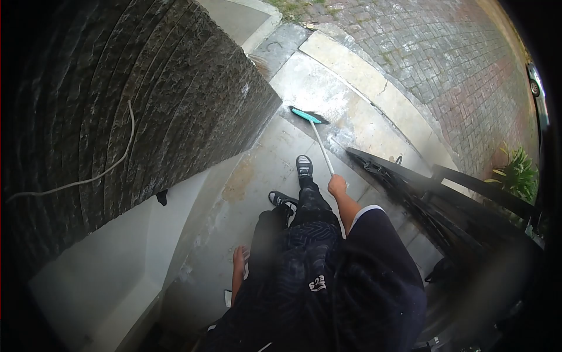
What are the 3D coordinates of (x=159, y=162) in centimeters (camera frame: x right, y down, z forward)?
(-28.1, -2.1, 35.3)

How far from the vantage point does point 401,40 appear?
118.5cm

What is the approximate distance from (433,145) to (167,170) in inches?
81.61

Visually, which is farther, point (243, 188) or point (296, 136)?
point (243, 188)

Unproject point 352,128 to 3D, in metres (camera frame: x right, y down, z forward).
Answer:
(0.569, -0.332, 1.297)

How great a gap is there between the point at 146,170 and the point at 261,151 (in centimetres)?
110.0

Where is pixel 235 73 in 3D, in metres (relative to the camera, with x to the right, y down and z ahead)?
(-0.117, -0.262, 0.423)

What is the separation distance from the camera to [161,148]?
1.102 ft

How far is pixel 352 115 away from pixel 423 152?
84.8 centimetres

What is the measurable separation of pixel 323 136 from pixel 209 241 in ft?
5.198

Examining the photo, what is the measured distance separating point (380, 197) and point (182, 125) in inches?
57.96

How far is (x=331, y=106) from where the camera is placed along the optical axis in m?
1.288

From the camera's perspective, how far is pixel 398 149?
51.83 inches

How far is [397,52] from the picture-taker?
1.225 m

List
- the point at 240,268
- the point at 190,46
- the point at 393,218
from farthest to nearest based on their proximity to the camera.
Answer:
1. the point at 393,218
2. the point at 240,268
3. the point at 190,46

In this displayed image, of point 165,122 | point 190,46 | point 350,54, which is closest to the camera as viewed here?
point 190,46

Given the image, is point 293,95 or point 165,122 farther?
point 293,95

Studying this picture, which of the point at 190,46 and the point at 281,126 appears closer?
the point at 190,46

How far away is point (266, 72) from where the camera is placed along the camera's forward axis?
4.119 feet

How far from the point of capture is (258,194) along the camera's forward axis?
1.470m

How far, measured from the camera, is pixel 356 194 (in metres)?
1.368

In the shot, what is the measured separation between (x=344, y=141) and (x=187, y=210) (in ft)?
3.862

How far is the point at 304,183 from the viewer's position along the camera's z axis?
134.6cm
